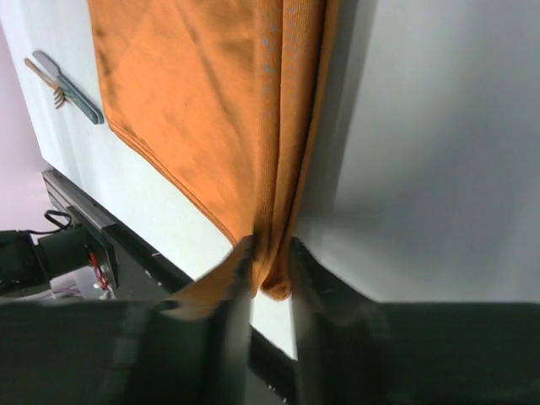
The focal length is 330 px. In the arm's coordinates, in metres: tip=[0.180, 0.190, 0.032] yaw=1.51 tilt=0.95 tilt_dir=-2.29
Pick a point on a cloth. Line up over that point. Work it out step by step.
Cloth: at (208, 82)
Going straight down, the gripper lands at: (273, 241)
Gap right in the picture ≈ -0.063 m
Gap up in the picture ≈ 0.067 m
Picture right, in the arm's axes = (cos(yaw), sin(yaw)) = (cos(1.51), sin(1.51)) = (0.061, 0.998)
Picture up, in the arm's axes = (-sin(yaw), cos(yaw)) = (-0.998, 0.061)
Move = gap right * picture right + gap up * picture up = -0.063 * (0.061, 0.998) + 0.067 * (-0.998, 0.061) = (-0.071, -0.059) m
New position = tip + move = (0.180, 0.190) + (-0.071, -0.059) = (0.109, 0.131) m
Length of the move = sqrt((-0.071)^2 + (-0.059)^2) = 0.092 m
Lined up already (within 0.02 m)? 0.092 >= 0.02, so no
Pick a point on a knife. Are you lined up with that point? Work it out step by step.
Knife: at (72, 92)
Going straight down, the gripper lands at: (273, 241)
Gap right in the picture ≈ -0.320 m
Gap up in the picture ≈ 0.057 m
Picture right, in the arm's axes = (cos(yaw), sin(yaw)) = (cos(1.51), sin(1.51)) = (0.061, 0.998)
Picture up, in the arm's axes = (-sin(yaw), cos(yaw)) = (-0.998, 0.061)
Move = gap right * picture right + gap up * picture up = -0.320 * (0.061, 0.998) + 0.057 * (-0.998, 0.061) = (-0.076, -0.316) m
New position = tip + move = (0.180, 0.190) + (-0.076, -0.316) = (0.104, -0.126) m
Length of the move = sqrt((-0.076)^2 + (-0.316)^2) = 0.325 m
Lined up (within 0.02 m)? 0.325 >= 0.02, so no
